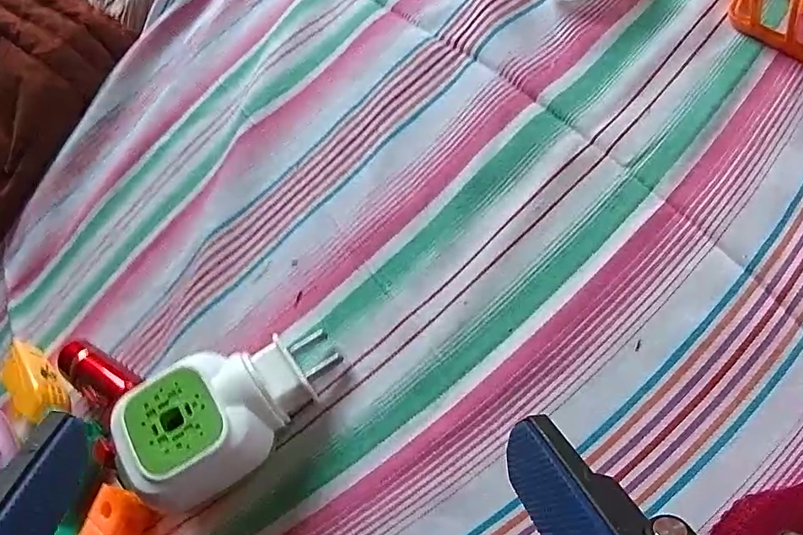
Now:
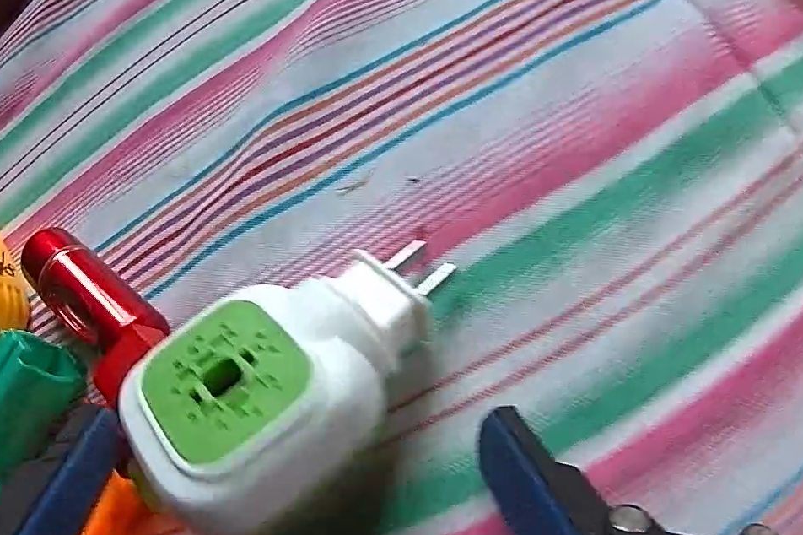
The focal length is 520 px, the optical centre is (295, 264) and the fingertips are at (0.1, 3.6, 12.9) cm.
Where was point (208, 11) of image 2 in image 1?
[166, 170]
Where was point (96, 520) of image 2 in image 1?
[109, 526]
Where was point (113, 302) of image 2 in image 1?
[118, 378]
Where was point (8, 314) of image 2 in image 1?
[53, 405]
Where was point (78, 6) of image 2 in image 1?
[80, 178]
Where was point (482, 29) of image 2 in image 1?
[337, 141]
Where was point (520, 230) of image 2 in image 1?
[363, 277]
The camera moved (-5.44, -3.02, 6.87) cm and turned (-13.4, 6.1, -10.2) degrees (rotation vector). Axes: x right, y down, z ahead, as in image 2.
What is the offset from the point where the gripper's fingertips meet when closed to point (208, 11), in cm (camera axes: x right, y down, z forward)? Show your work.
Match in image 1: (166, 170)
Lens distortion: large, but it has little effect on this depth
With the camera's turn undone = (166, 170) rotated by (13.4, -6.1, 10.2) degrees = (125, 1)
Disparity in x = 125 - 208 = -83 px
Pixels from centre = 125 - 295 = -170 px
Depth = (focal length × move right - pixels from centre × move ahead) / disparity = (520 × (-5.44) - (-170) × 6.87) / (-83) = (-2828.8 - (-1167.9)) / (-83) = -1660.9 / (-83) = 20.0 cm
Right of the camera ≈ -3.7 cm
Down from the camera ≈ -10.7 cm
Offset = (right, down, depth) - fingertips = (-3.7, -10.7, 20.0) - (0.1, 3.6, 12.9) = (-3.8, -14.3, 7.1) cm
Between the fingers? no
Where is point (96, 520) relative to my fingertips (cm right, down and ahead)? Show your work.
Match in image 1: (109, 526)
Lens distortion: large, but it has little effect on this depth
With the camera's turn undone = (109, 526) rotated by (13.4, -6.1, 10.2) degrees = (29, 357)
Disparity in y = 357 - 520 = -163 px
Pixels from centre = 357 - 264 = 93 px
Depth = (focal length × move down - pixels from centre × move ahead) / disparity = (520 × (-3.02) - 93 × 6.87) / (-163) = (-1570.4 - 638.91) / (-163) = -2209.31 / (-163) = 13.6 cm
Right of the camera ≈ -6.0 cm
Down from the camera ≈ 7.8 cm
Offset = (right, down, depth) - fingertips = (-6.0, 7.8, 13.6) - (0.1, 3.6, 12.9) = (-6.1, 4.2, 0.7) cm
Between the fingers? no
